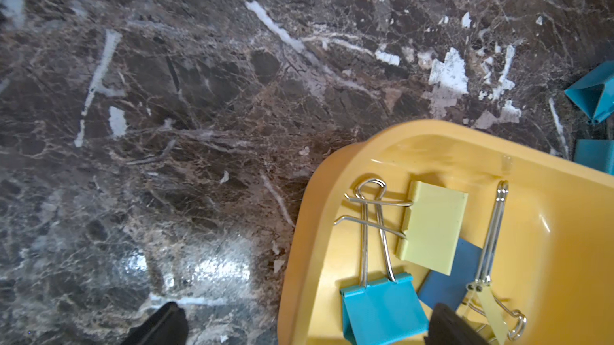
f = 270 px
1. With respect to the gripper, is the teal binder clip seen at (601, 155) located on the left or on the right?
right
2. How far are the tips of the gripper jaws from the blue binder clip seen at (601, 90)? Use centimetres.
about 28.7 centimetres
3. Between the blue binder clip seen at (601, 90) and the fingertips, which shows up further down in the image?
the fingertips
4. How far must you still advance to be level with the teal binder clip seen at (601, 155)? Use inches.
about 5.3 inches
